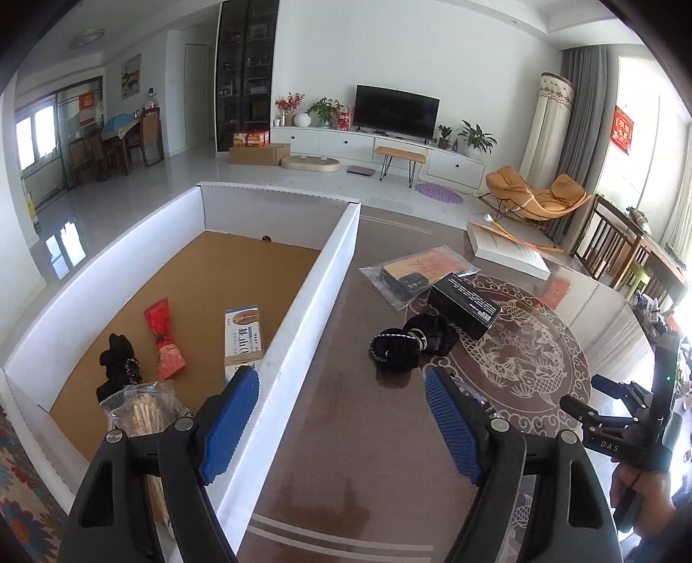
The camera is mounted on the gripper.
1. Tell me the distance from the camera to the blue-and-white carton at (x=245, y=336). Reply in plain English.
Looks like 0.278m.
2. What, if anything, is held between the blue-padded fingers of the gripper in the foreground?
The gripper does not appear to be holding anything between its open fingers.
3. Could you estimate how far the red sachet at (x=166, y=342) is from the camera? Reply in plain English.
The depth is 0.258m.
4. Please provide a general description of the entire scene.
The photo shows a bright living room viewed over a glossy brown table, on which a large open white-sided box and several small items rest. An open gripper with blue pads is in the foreground, and a hand at the right holds another black device. In the background are a television on a white cabinet, potted plants, a tan lounge chair and a dining area.
5. Distance of the surface at (x=333, y=344) from the lens? Reply in plain English.
Roughly 0.318m from the viewpoint.
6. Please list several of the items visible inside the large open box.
Black fabric item, red packet, small carton, clear bag of sticks
